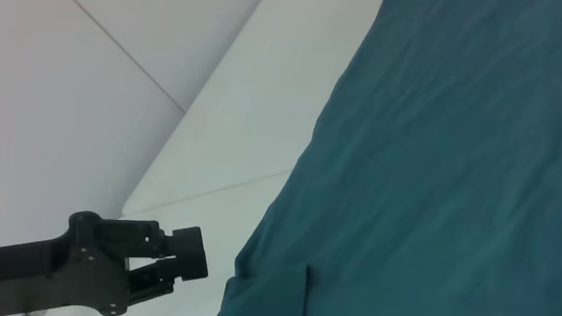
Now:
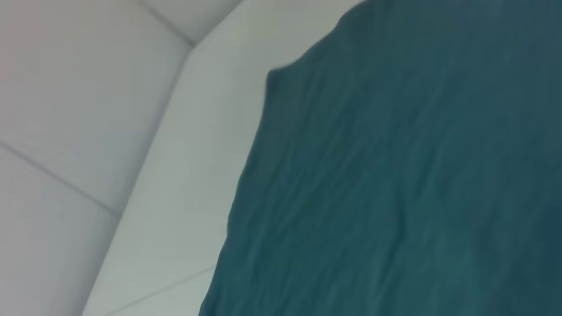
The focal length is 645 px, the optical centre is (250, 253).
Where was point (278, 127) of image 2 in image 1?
[396, 30]
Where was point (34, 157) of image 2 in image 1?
[108, 25]
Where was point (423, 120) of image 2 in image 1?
out of view
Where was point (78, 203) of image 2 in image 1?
[143, 86]
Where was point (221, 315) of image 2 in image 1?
[292, 220]
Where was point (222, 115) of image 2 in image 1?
[324, 17]
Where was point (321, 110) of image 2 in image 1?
[457, 14]
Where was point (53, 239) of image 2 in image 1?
[110, 118]
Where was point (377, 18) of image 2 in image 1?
out of view
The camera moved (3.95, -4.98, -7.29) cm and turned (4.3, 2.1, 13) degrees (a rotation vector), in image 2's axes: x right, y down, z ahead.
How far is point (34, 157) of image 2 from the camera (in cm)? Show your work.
Match in image 1: (108, 25)
Lens distortion: small
With the camera's turn undone = (108, 25) rotated by (-4.3, -2.1, -13) degrees = (45, 115)
Parallax in y = 115 - 157 = -42 px
Pixels from centre = 115 - 253 = -138 px
Depth = (focal length * move down - pixels from centre * move ahead) / parallax = (645 * (-4.98) - (-138) * (-7.29)) / (-42) = (-3212.1 - 1006.02) / (-42) = -4218.12 / (-42) = 100.4 cm
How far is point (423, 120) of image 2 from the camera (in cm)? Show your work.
Match in image 1: out of view, so can't triangulate
Depth by eye ≈ 49.4 cm
